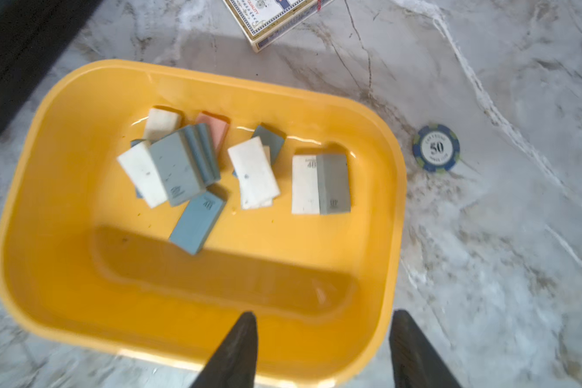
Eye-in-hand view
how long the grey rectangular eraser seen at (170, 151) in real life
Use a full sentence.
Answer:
The true length of the grey rectangular eraser seen at (170, 151), not its pixel size, is 45 mm.
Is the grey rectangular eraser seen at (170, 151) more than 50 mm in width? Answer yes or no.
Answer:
no
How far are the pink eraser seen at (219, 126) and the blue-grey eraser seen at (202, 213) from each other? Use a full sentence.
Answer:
A string stretched from the pink eraser seen at (219, 126) to the blue-grey eraser seen at (202, 213) would measure 66 mm.
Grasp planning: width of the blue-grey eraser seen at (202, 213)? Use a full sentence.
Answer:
For the blue-grey eraser seen at (202, 213), the width is 25 mm.
